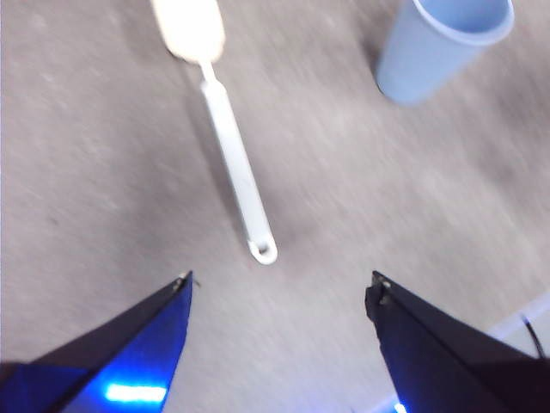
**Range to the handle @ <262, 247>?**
31.8 cm.

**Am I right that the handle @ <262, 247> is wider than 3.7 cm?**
No.

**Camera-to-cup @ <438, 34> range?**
29.8 cm.

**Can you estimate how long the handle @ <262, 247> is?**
17.7 cm.

